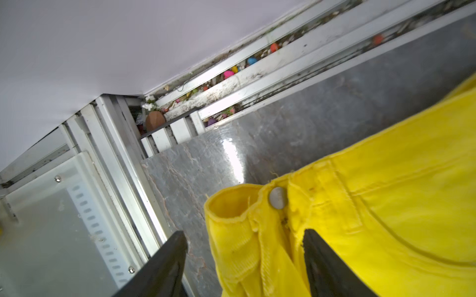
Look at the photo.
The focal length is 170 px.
Input: In this picture, the round metal button at (278, 197) is left of the gripper or right?
Output: right
